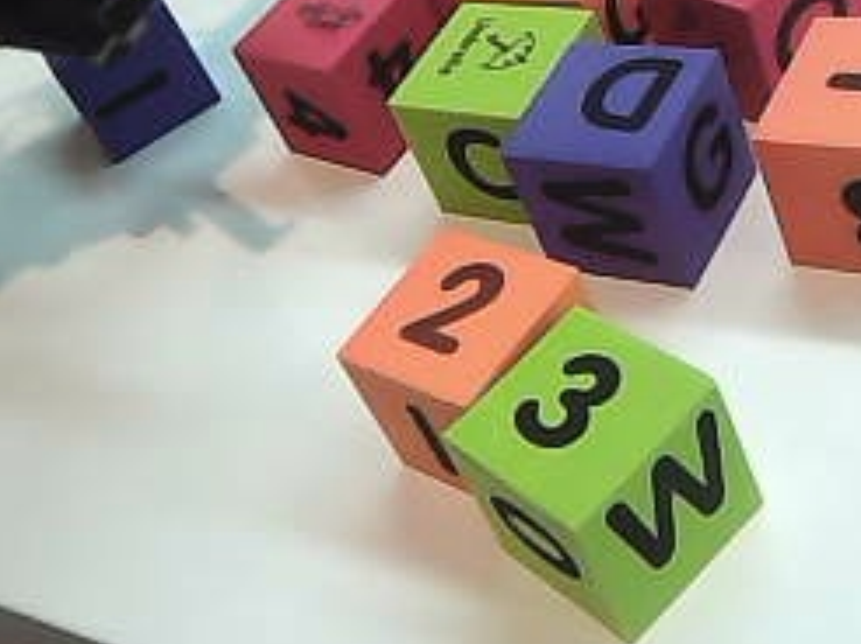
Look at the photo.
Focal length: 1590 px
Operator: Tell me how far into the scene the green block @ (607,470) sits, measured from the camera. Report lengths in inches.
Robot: 14.5
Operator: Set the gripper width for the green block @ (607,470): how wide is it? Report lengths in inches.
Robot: 2.7
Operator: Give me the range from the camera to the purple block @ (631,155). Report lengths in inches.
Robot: 17.4
